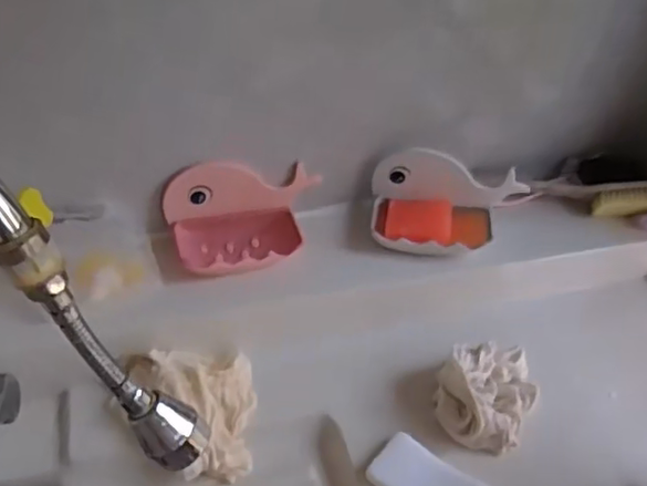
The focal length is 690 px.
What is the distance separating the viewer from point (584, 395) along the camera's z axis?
0.656 m

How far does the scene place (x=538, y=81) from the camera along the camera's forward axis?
796mm

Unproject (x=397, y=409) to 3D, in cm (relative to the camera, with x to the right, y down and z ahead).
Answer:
(6.9, 15.6, 63.2)

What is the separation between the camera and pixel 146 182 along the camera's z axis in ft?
2.172

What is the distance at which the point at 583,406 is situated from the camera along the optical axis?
0.647 metres

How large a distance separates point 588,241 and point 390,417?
0.311 m

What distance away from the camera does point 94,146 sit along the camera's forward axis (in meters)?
0.627

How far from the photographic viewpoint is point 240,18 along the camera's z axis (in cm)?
63.4

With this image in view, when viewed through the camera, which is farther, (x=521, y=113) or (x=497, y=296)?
(x=521, y=113)

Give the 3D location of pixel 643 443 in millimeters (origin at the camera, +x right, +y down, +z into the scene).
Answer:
(291, 183, 618)

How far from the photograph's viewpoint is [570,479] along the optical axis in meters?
0.593

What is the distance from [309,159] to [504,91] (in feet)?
0.845

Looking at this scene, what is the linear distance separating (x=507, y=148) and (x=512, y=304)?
0.208 meters

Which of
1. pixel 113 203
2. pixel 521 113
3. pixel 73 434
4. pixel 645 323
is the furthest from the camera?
pixel 521 113

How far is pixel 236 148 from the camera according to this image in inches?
26.90

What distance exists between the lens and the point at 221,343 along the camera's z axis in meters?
0.656

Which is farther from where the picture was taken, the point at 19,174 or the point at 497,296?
the point at 497,296

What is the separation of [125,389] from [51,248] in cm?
9.9

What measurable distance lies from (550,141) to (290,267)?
35.3cm

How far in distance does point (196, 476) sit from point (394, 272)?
267mm

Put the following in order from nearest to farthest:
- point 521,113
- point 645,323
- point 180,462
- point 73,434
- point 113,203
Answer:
1. point 180,462
2. point 73,434
3. point 113,203
4. point 645,323
5. point 521,113

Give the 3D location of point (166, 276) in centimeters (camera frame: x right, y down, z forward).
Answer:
(-15.2, 3.3, 66.2)

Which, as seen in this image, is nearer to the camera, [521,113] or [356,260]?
[356,260]
